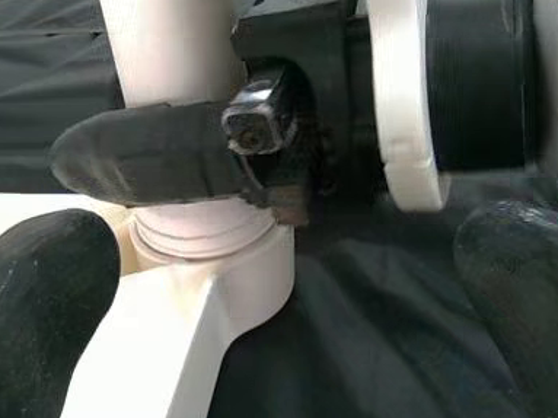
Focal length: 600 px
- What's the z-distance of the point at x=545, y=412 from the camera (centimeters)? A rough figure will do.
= 8
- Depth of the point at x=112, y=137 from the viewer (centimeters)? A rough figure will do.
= 16
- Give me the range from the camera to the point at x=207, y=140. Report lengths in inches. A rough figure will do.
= 5
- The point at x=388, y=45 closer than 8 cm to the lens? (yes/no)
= No
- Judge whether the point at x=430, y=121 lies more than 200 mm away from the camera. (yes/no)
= No
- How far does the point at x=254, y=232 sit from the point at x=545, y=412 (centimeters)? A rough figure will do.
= 12
